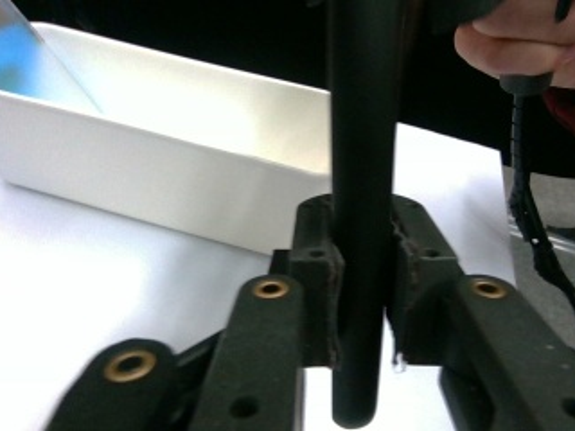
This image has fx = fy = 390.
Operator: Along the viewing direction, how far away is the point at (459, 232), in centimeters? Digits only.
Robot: 33.6
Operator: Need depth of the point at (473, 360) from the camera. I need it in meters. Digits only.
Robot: 0.061
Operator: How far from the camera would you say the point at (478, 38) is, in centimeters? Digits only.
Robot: 18.9
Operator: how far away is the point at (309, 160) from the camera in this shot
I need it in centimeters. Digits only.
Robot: 32.4
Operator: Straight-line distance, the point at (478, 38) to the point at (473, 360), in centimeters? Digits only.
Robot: 18.4
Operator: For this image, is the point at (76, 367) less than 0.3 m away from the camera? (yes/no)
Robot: Yes.
